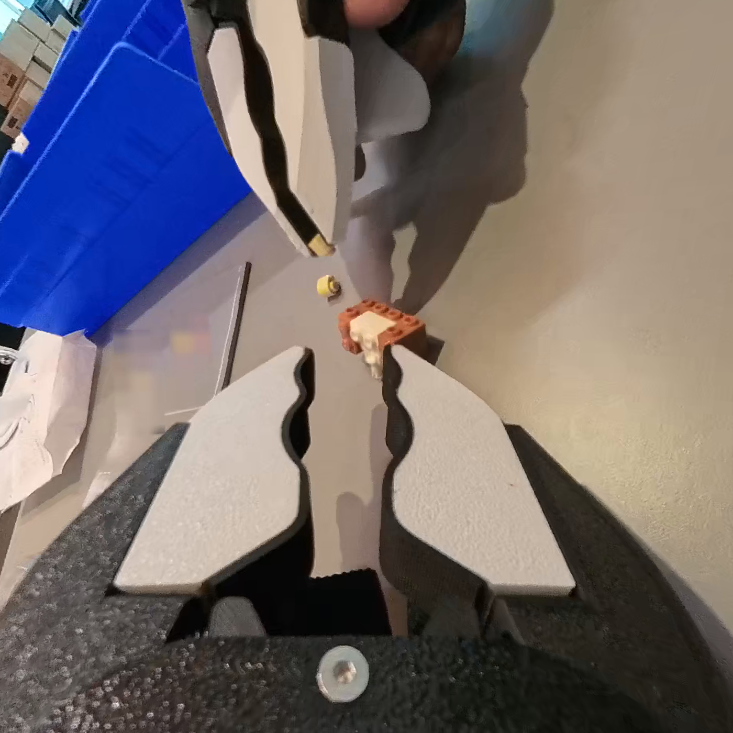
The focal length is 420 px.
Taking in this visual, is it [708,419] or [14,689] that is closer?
[14,689]

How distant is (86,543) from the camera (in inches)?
2.54

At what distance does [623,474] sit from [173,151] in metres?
0.284

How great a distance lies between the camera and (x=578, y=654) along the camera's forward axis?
54 millimetres

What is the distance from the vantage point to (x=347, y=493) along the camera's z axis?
15.9 cm

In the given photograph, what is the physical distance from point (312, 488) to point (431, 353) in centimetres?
7.2

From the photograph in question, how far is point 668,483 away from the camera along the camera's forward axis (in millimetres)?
105

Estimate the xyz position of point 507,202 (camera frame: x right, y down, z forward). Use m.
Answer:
(0.053, -0.061, 0.166)

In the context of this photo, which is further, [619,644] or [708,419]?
[708,419]

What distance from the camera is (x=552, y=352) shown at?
13.4cm

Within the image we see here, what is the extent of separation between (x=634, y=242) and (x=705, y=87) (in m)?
0.053

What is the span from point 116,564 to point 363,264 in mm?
163

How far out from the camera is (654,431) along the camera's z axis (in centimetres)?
11.2

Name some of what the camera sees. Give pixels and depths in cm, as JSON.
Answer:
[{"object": "small bricks", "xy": [383, 327], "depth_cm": 15.3}]

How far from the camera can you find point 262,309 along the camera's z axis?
9.36 inches

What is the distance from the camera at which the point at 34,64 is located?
219.1cm

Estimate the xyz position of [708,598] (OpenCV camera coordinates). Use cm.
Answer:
(7.5, 5.2, 9.4)
